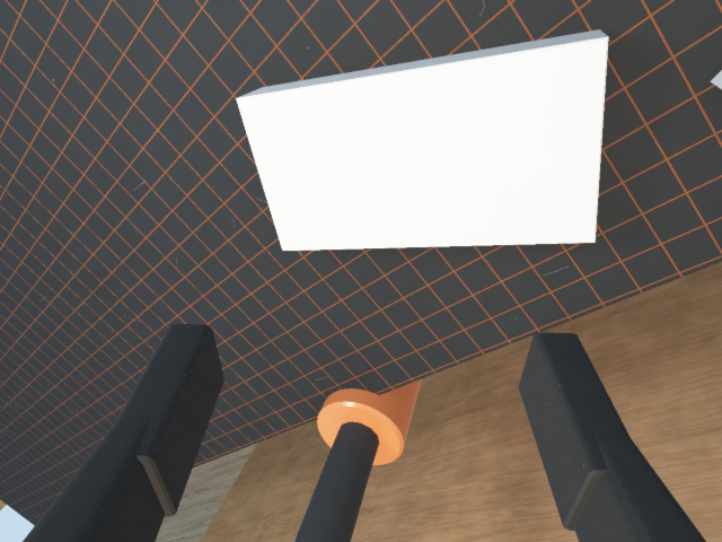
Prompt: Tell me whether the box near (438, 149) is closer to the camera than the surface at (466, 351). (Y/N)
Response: Y

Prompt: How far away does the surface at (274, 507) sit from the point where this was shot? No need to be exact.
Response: From the viewpoint of this photo, the surface at (274, 507) is 109 centimeters away.

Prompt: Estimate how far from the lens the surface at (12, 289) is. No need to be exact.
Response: Looking through the camera, the surface at (12, 289) is about 54 centimeters away.

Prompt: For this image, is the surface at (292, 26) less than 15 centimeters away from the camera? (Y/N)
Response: N

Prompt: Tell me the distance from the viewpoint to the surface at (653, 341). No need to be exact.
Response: The surface at (653, 341) has a depth from the camera of 73 centimeters.

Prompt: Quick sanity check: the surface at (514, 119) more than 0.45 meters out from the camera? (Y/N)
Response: N

